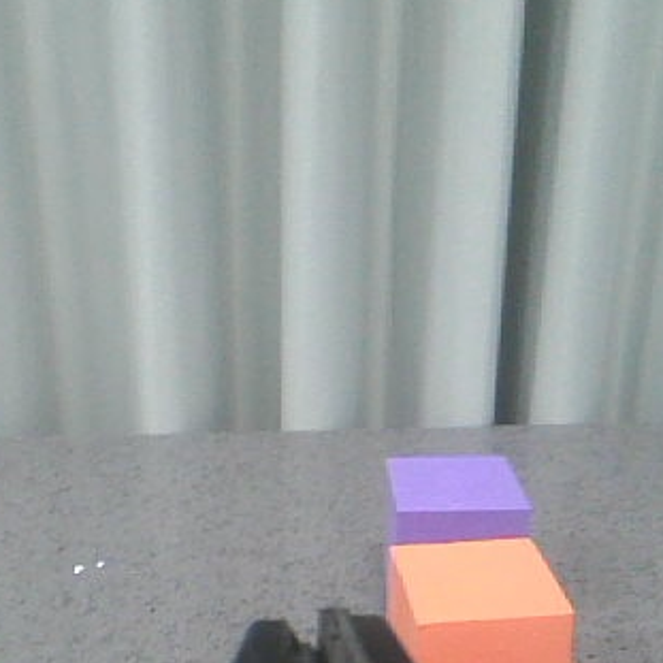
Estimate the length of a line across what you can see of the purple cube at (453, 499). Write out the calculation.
Real size ≈ 6.1 cm
Edge pixels: (393, 499), (527, 499)
Apparent size = 527 − 393 = 134 px
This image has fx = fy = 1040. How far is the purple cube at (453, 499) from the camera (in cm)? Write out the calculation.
Depth = focal length × real size ÷ apparent size = 1040 × 6.1 ÷ 134 = 47.3 cm
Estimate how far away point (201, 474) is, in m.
0.650
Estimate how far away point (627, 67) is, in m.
0.645
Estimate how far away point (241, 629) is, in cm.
48.9
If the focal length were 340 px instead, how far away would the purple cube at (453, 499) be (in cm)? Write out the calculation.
Depth = focal length × real size ÷ apparent size = 340 × 6.1 ÷ 134 = 15.5 cm
